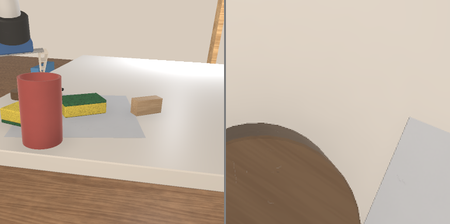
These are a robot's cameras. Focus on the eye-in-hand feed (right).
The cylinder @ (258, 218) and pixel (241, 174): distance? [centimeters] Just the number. 1
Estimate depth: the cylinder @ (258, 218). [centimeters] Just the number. 11
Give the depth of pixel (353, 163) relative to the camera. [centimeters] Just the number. 14
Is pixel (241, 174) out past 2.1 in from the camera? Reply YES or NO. YES.
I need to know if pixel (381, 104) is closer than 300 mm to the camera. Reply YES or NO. YES.
